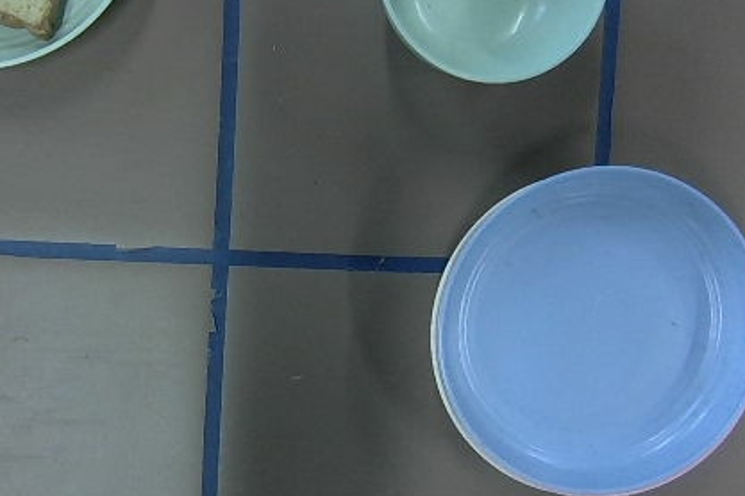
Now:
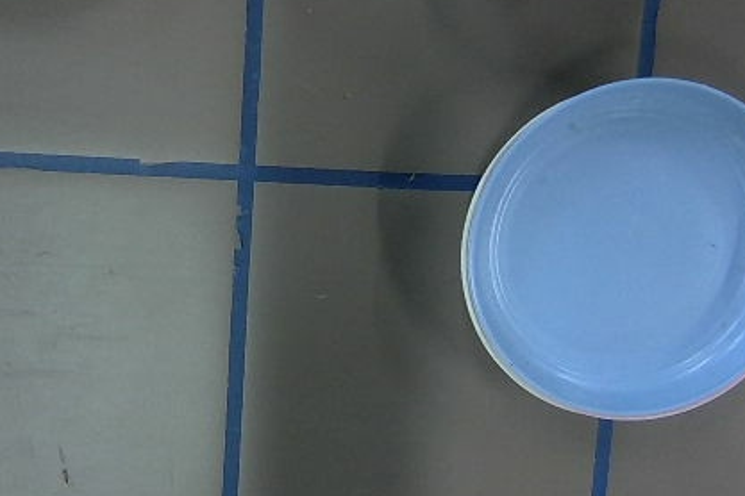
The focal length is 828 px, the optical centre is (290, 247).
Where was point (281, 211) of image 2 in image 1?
[254, 294]
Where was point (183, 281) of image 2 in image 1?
[158, 364]
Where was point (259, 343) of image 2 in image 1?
[234, 425]
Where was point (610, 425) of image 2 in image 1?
out of view
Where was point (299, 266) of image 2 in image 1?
[272, 348]
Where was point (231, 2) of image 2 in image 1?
[205, 95]
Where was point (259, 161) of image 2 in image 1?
[233, 245]
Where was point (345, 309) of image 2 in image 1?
[319, 390]
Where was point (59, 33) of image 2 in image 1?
[39, 124]
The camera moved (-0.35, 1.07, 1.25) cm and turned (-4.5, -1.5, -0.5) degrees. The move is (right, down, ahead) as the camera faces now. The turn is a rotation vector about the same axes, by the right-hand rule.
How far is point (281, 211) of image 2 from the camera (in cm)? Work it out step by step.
Same point in image 1: (254, 294)
Lens distortion: small
Without the rotation = (254, 294) rotated by (4.5, 1.5, 0.5) degrees = (276, 229)
Parallax in y = 229 − 211 = 18 px
Pixels from centre = 229 − 247 = -18 px
Depth = (focal length × move down − pixels from centre × move ahead) / parallax = (828 × 1.07 − (-18) × 1.25) / 18 = (885.96 − (-22.5)) / 18 = 908.46 / 18 = 50.5 cm
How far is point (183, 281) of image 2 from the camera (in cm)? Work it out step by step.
Same point in image 1: (158, 364)
Lens distortion: small
Without the rotation = (158, 364) rotated by (4.5, 1.5, 0.5) degrees = (180, 297)
Parallax in y = 297 − 281 = 16 px
Pixels from centre = 297 − 247 = 50 px
Depth = (focal length × move down − pixels from centre × move ahead) / parallax = (828 × 1.07 − 50 × 1.25) / 16 = (885.96 − 62.5) / 16 = 823.46 / 16 = 51.5 cm
